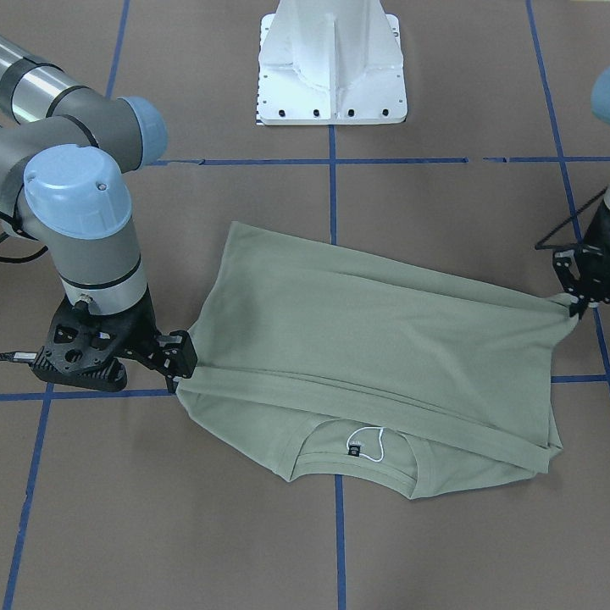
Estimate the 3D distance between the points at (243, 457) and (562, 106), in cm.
82.7
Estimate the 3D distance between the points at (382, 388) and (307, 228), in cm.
29.5
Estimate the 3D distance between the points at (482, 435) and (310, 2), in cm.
69.8
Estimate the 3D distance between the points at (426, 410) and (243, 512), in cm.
27.7
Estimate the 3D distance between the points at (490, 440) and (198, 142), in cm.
69.1
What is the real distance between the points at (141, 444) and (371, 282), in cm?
39.0
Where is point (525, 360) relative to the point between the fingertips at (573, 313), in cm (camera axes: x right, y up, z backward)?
-6.8, -6.8, -0.5
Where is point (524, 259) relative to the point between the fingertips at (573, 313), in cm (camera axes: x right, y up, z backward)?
-4.8, 8.6, -9.2
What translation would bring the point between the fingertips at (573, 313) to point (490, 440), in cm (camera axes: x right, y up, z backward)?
-12.9, -17.3, 4.5
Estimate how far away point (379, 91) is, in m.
1.058
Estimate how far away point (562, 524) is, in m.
0.769
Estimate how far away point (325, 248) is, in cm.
91.3
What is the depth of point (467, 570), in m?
0.743
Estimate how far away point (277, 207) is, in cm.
95.9
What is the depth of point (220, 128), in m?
1.016
